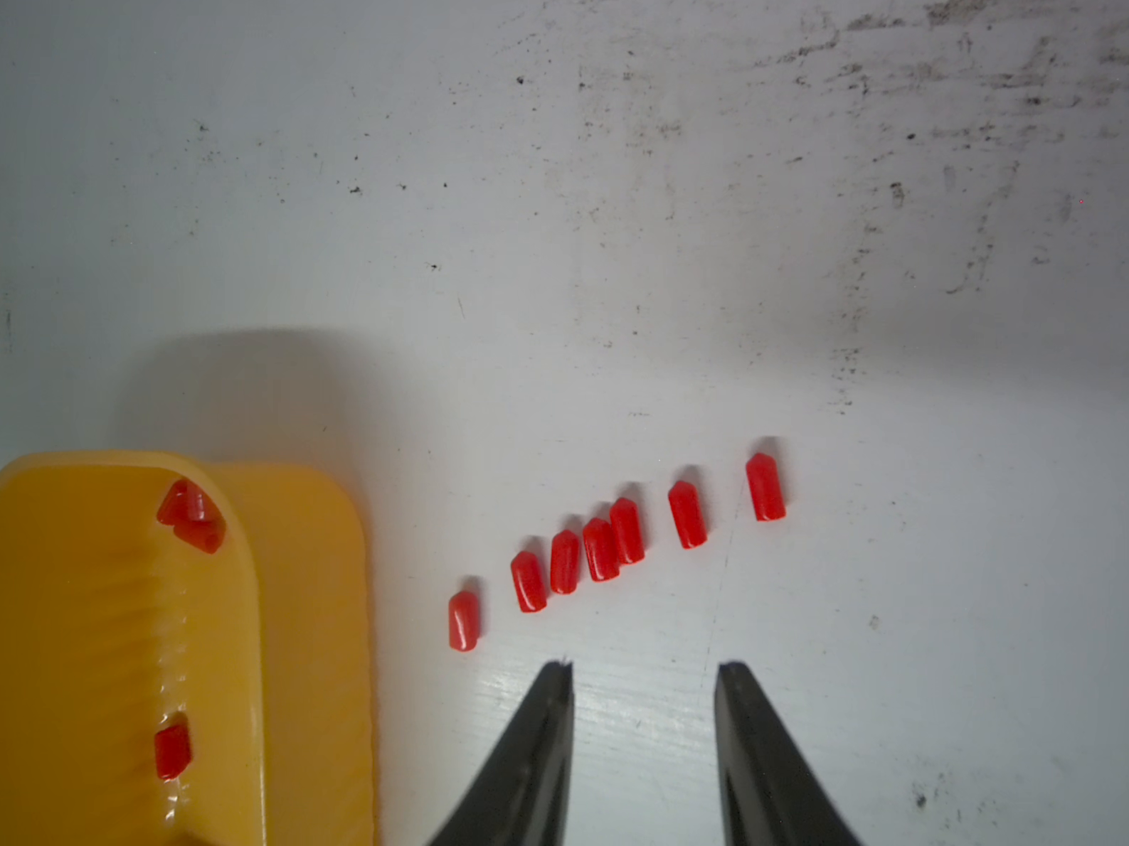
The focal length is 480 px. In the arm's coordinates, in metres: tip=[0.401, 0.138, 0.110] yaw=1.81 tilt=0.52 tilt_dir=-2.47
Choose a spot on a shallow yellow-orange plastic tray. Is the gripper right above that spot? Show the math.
Shallow yellow-orange plastic tray: at (122, 628)
Spot straight below the gripper: (695, 551)
Offset right in the picture ~ -0.301 m
Offset up in the picture ~ -0.055 m
Picture right, in the arm's axes = (cos(yaw), sin(yaw)) = (cos(1.81), sin(1.81)) = (-0.237, 0.972)
Picture up, in the arm's axes = (-sin(yaw), cos(yaw)) = (-0.972, -0.237)
Move = offset right * picture right + offset up * picture up = -0.301 * (-0.237, 0.972) + (-0.055) * (-0.972, -0.237) = (0.125, -0.280) m
New position = tip + move = (0.401, 0.138) + (0.125, -0.280) = (0.526, -0.142) m
Distance to move = sqrt(0.125**2 + (-0.280)**2) = 0.307 m
Lined up (within 0.02 m)? 0.307 >= 0.02, so no
